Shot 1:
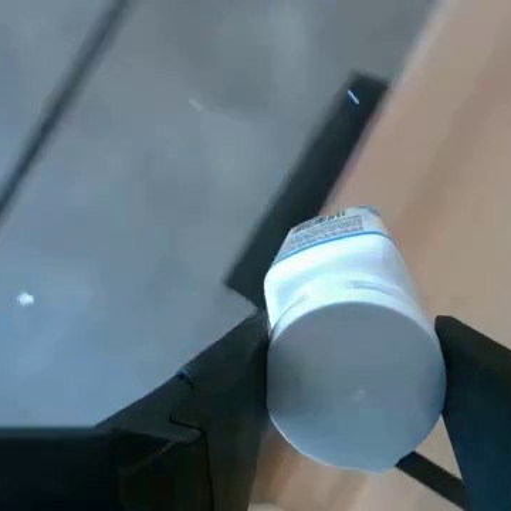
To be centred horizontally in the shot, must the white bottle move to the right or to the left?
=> Left
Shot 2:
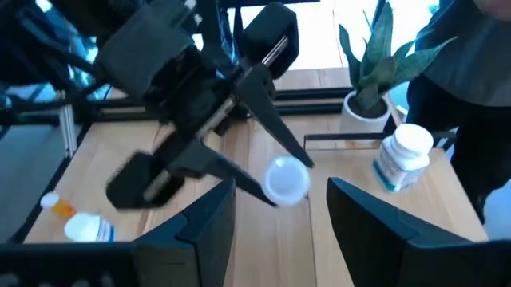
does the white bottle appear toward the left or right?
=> Right
